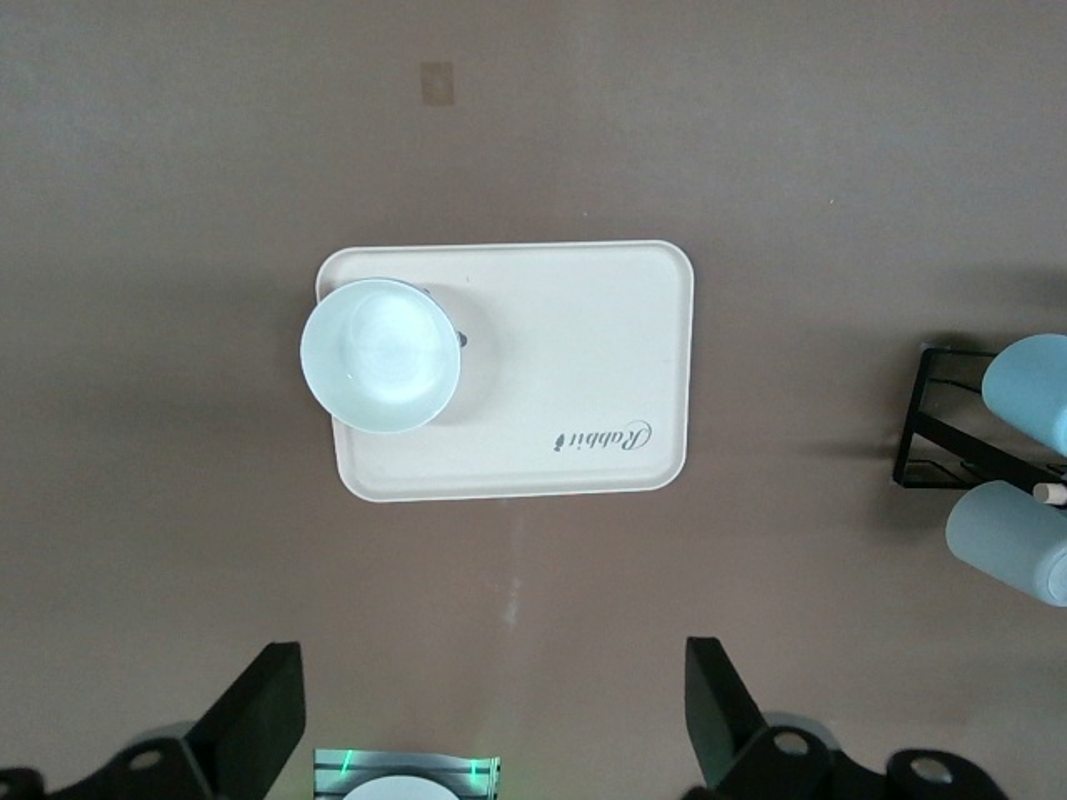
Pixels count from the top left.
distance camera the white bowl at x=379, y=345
Close to 52.5 centimeters.
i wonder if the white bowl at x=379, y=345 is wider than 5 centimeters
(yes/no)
Yes
